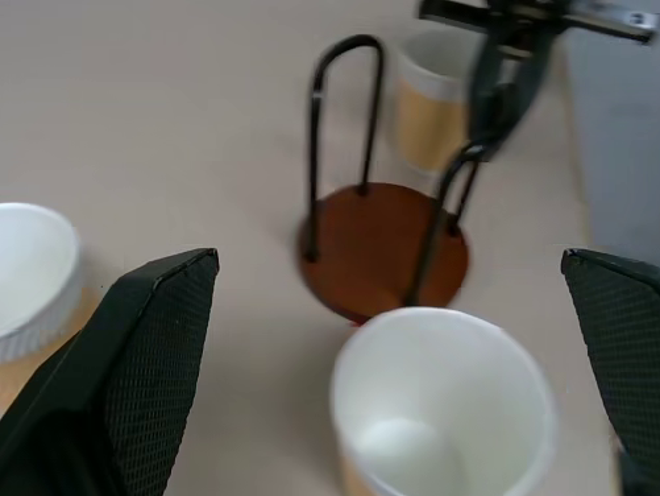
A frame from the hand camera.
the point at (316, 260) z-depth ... 12 inches
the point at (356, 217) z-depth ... 13 inches
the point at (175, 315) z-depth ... 3 inches
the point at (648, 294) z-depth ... 3 inches
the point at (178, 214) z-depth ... 13 inches
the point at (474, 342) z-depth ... 8 inches
